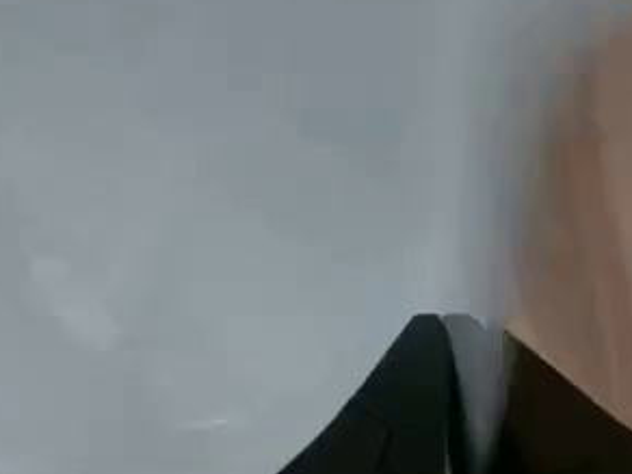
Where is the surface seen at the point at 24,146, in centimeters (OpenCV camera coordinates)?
(-5.3, -1.7, 13.2)

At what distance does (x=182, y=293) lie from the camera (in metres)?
0.146

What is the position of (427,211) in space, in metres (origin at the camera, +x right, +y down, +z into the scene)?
(0.020, -0.005, 0.126)

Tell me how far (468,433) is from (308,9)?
0.222 ft

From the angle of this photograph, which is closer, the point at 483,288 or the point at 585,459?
the point at 585,459

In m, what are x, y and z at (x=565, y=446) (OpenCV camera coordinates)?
(0.023, 0.019, 0.063)

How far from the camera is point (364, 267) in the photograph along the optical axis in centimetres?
13.6

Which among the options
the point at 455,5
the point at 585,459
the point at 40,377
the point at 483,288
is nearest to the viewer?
the point at 585,459

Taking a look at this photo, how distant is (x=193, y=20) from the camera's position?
0.371 ft

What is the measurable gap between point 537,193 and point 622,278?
25mm

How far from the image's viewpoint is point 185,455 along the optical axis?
6.92 inches

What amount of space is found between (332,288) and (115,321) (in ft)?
0.160

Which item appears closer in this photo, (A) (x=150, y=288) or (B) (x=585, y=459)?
(B) (x=585, y=459)

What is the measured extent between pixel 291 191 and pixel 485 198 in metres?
0.035

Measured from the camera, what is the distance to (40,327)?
0.159 m

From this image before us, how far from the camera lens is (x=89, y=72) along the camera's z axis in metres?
0.121

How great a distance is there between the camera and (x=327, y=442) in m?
0.066

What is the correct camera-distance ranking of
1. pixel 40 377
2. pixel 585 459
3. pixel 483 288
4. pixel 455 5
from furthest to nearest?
pixel 40 377 > pixel 483 288 > pixel 455 5 > pixel 585 459

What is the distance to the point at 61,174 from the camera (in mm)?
134

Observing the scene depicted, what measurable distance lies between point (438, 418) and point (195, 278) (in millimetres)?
82

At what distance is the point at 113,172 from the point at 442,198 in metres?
0.061

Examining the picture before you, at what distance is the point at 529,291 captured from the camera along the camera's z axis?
0.133 metres

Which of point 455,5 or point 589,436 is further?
point 455,5
